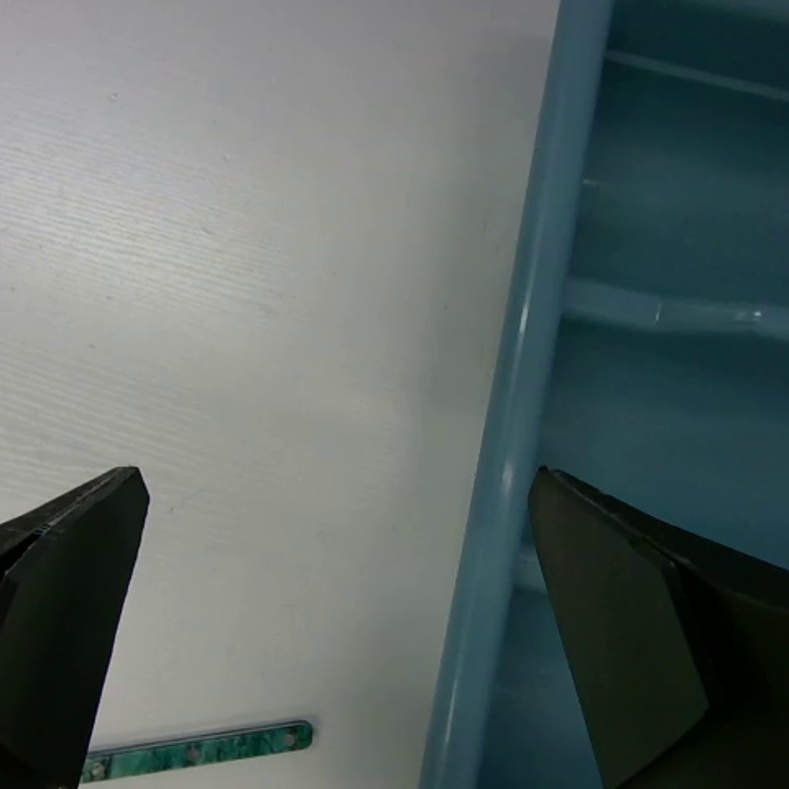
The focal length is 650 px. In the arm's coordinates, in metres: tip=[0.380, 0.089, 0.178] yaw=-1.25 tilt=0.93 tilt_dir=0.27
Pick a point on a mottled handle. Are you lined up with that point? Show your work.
Mottled handle: pixel (201, 752)
Spot straight below the gripper: (315, 459)
Error right in the image ≈ -0.056 m
Error up in the image ≈ -0.140 m
Image right, in the arm's axes = (cos(yaw), sin(yaw)) = (cos(-1.25), sin(-1.25)) = (0.315, -0.949)
Image up, in the arm's axes = (-sin(yaw), cos(yaw)) = (0.949, 0.315)
Move = error right × image right + error up × image up = -0.056 × (0.315, -0.949) + (-0.140) × (0.949, 0.315) = (-0.150, 0.009) m
New position = tip + move = (0.380, 0.089) + (-0.150, 0.009) = (0.230, 0.098) m
Distance to move = √((-0.150)² + 0.009²) = 0.150 m
Lined up (within 0.02 m)? 0.150 ≥ 0.02, so no
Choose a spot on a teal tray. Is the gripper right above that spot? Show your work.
Teal tray: pixel (512, 411)
Spot straight below the gripper: (315, 459)
Error right in the image ≈ 0.070 m
Error up in the image ≈ 0.020 m
Image right, in the arm's axes = (cos(yaw), sin(yaw)) = (cos(-1.25), sin(-1.25)) = (0.315, -0.949)
Image up, in the arm's axes = (-sin(yaw), cos(yaw)) = (0.949, 0.315)
Move = error right × image right + error up × image up = 0.070 × (0.315, -0.949) + 0.020 × (0.949, 0.315) = (0.041, -0.060) m
New position = tip + move = (0.380, 0.089) + (0.041, -0.060) = (0.421, 0.029) m
Distance to move = √(0.041² + (-0.060)²) = 0.073 m
Lined up (within 0.02 m)? 0.073 ≥ 0.02, so no
